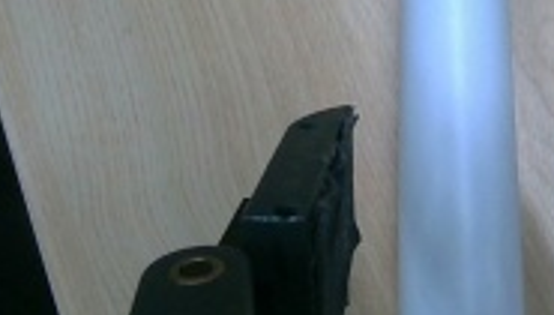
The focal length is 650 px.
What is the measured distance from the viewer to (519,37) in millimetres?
148

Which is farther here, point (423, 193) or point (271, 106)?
point (271, 106)

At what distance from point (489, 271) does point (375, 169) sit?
38 mm

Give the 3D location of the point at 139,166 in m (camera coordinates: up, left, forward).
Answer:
(-0.002, 0.032, 0.166)

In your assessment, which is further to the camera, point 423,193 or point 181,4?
point 181,4

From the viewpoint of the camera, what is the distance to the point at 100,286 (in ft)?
0.532

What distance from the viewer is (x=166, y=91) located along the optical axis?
0.553ft

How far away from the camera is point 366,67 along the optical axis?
157 millimetres

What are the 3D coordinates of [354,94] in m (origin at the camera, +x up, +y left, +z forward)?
(0.015, -0.019, 0.156)

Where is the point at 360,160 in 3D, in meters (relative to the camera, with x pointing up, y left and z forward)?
(-0.001, -0.020, 0.153)

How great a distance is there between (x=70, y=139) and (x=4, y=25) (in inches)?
1.49

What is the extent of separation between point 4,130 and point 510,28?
0.127 metres

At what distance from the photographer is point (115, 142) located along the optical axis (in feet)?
0.554

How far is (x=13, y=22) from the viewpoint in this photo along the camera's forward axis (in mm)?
183

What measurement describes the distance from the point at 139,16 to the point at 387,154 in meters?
0.074

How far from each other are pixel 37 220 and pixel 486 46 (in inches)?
4.44

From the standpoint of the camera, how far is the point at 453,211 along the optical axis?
0.129 metres

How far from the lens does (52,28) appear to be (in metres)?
0.180

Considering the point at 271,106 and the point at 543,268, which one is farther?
the point at 271,106

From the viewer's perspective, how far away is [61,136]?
0.567ft

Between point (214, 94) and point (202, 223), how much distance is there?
3.1 centimetres
